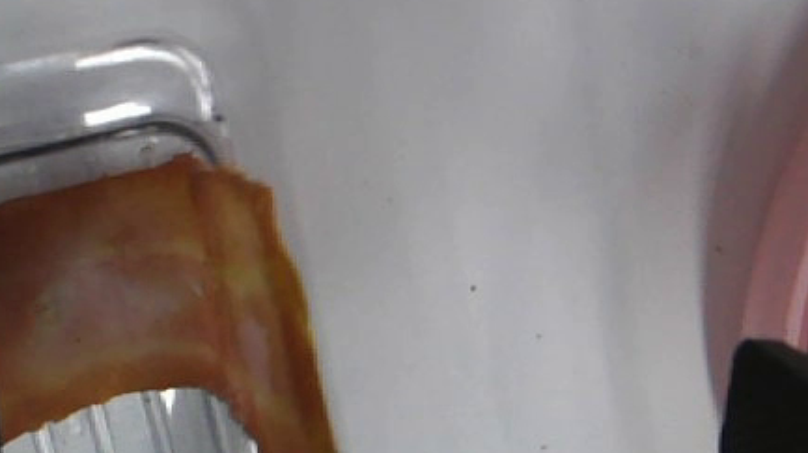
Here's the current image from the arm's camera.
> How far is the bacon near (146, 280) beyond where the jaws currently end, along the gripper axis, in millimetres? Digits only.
55
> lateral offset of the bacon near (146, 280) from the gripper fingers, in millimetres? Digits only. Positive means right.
-40
